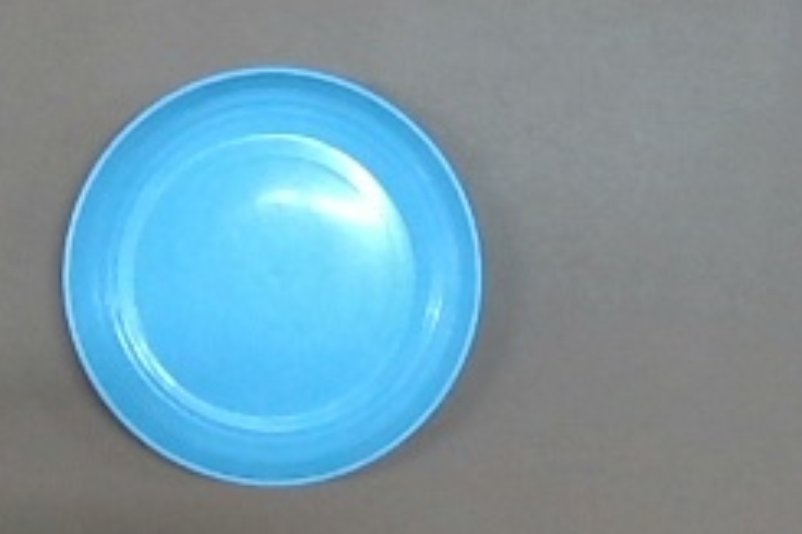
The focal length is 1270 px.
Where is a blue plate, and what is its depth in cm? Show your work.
Position in the image: (273, 247)
Endpoints: (63, 276), (479, 276)
Apparent size = 479 - 63 = 416 px
Actual size: about 19.7 cm
Distance from the camera = focal length * actual size / apparent size = 1270 * 19.7 / 416 = 60.1 cm
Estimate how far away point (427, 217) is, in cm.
61.0
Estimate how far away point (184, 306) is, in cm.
61.7
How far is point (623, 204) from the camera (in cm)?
61.9
